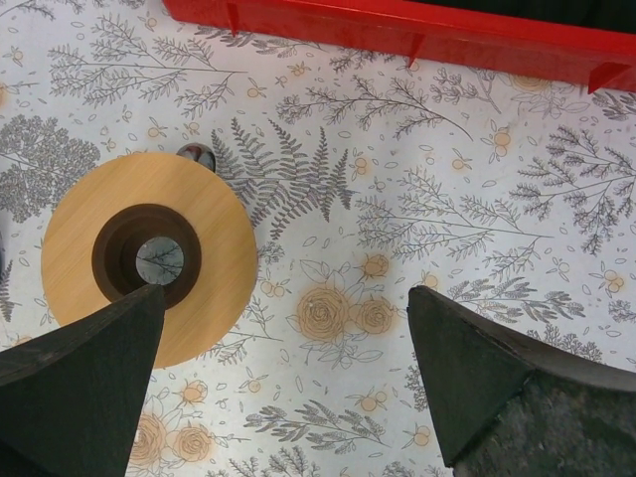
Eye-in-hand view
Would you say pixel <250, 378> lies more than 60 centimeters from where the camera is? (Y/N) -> N
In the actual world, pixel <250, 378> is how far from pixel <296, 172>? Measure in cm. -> Just about 16.6 centimeters.
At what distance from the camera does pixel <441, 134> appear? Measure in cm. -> I'd say 35.8 centimeters.
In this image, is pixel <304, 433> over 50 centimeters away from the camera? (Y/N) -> N
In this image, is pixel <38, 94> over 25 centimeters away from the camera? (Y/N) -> Y
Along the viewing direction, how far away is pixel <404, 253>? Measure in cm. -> Estimated at 34.6 centimeters.
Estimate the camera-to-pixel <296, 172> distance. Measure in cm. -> Roughly 34.8 centimeters from the viewpoint.
